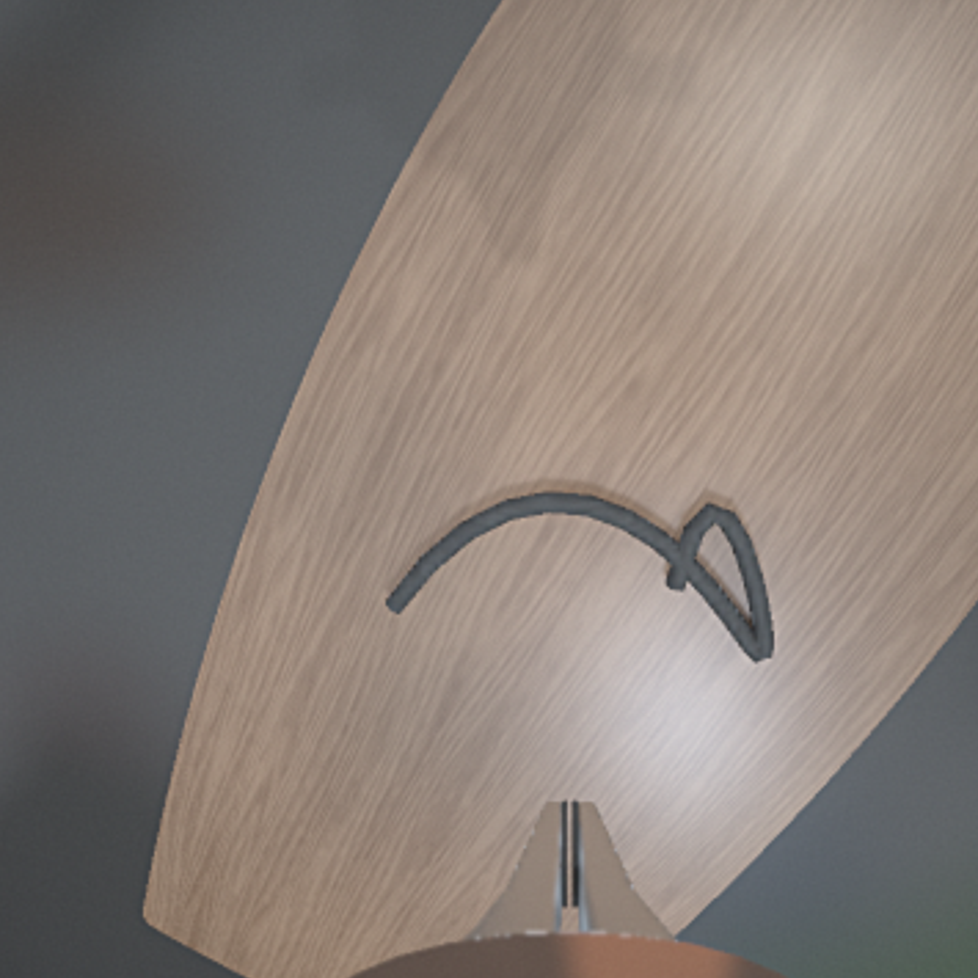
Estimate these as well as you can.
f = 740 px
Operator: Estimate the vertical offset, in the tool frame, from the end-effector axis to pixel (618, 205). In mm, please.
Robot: For the arm to point straight at pixel (618, 205), its up/down shift in the gripper's own frame is 121mm up.
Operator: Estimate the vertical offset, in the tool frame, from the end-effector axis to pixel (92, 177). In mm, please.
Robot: For the arm to point straight at pixel (92, 177), its up/down shift in the gripper's own frame is 152mm up.
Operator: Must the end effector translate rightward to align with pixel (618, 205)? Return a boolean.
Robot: true
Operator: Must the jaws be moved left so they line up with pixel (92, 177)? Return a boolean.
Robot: true
